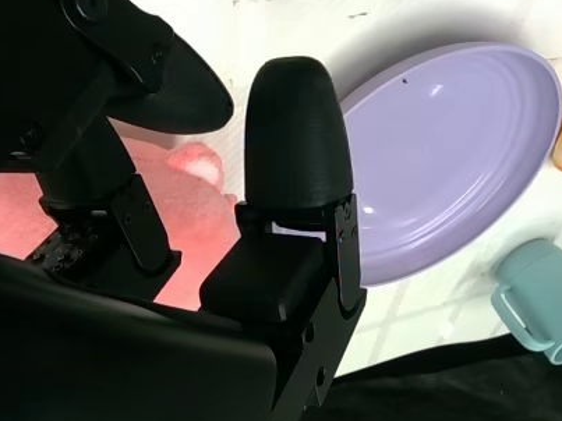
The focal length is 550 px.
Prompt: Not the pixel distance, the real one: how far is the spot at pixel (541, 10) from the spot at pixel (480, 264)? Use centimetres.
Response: 25.9 cm

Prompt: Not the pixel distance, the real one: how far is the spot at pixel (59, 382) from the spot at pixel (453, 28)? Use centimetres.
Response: 29.7 cm

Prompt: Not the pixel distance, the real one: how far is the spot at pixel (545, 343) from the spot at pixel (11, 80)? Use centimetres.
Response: 48.0 cm

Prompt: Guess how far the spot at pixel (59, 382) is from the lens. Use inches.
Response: 2.4 in

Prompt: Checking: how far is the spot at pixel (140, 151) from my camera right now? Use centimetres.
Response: 26.9 cm

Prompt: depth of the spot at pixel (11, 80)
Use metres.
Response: 0.074 m

